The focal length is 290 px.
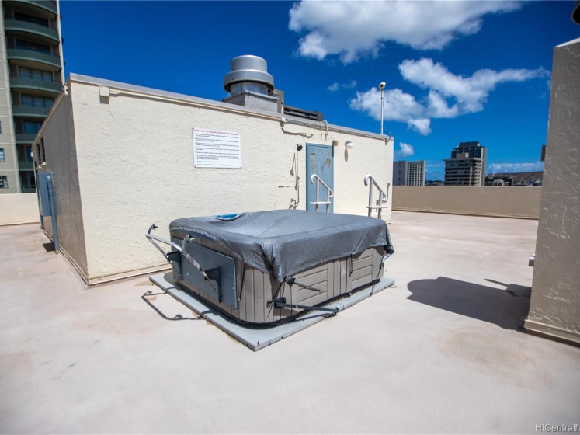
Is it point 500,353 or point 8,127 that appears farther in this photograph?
point 8,127

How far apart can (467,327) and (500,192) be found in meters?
10.2

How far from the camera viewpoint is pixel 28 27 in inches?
852

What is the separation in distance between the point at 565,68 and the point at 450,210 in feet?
34.3

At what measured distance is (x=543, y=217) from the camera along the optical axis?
232 centimetres

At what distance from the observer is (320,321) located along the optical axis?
2677 mm

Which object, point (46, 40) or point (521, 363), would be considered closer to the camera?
point (521, 363)

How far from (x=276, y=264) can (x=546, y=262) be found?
2.14m

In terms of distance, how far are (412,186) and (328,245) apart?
444 inches

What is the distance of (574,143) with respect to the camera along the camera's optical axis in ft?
7.11

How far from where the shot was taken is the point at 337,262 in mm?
2935

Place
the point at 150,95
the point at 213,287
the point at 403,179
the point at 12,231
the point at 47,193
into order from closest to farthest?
the point at 213,287
the point at 150,95
the point at 47,193
the point at 12,231
the point at 403,179

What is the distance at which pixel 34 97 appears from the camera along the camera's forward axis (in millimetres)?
22860

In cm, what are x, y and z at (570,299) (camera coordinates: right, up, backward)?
(214, -63, -227)

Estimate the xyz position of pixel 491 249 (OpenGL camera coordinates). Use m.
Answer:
(3.82, -0.61, -5.57)

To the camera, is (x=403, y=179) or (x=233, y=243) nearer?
(x=233, y=243)

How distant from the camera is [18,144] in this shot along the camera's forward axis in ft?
73.6

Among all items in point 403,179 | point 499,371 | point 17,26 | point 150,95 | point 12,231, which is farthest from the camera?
point 403,179

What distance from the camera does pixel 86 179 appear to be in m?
3.46

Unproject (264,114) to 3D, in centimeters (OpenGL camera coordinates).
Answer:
(-48, 188, -521)

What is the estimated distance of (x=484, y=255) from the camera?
5.12 meters

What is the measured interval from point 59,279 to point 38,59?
92.3 feet

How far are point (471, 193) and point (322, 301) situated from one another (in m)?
10.8
